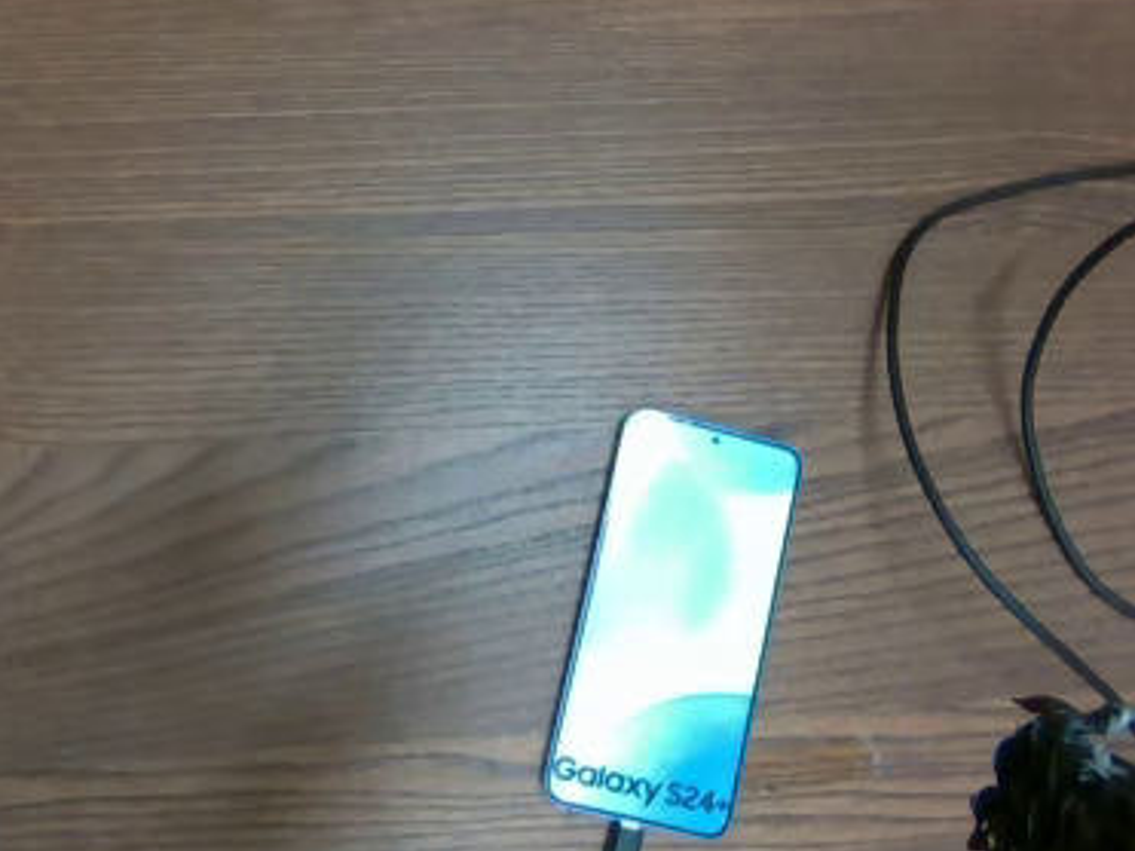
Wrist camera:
Side to side, the width of the phone is about 0.07 m.
From the lens, the phone is about 0.39 m away.
In the real world, the longest dimension of the phone is about 0.16 m.
